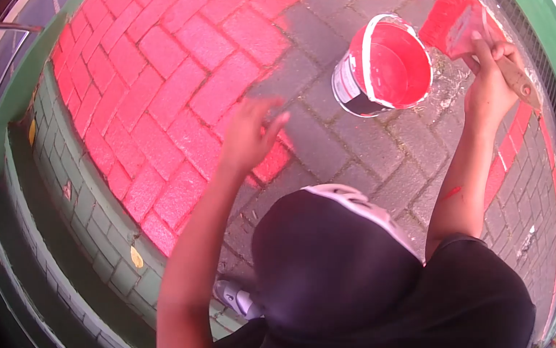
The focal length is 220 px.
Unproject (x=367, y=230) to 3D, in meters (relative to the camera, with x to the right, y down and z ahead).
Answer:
(0.073, 0.048, 0.169)

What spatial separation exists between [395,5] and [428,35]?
1.401 feet

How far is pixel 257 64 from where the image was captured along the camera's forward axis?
1.718 feet

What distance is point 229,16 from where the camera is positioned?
0.506 m

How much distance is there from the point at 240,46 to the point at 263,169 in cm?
33.2

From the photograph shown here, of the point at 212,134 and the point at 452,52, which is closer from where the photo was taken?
the point at 452,52

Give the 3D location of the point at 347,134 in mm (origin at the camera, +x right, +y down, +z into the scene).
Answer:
(172, -99, 535)

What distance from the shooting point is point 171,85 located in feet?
1.799

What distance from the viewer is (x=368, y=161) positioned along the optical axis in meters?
0.538

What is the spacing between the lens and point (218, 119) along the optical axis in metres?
0.555

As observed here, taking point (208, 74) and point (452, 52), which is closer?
point (452, 52)

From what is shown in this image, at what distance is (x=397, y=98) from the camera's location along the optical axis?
1.459 feet

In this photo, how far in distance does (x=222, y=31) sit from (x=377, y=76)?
430mm

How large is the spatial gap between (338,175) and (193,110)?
42.3 centimetres

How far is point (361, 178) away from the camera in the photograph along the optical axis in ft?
1.785

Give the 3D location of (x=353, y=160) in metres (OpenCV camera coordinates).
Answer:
(0.189, -0.034, 0.541)

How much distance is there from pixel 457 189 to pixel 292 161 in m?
0.391

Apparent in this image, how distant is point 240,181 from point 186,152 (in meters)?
0.321

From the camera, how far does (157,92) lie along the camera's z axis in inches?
21.82

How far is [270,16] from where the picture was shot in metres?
0.503
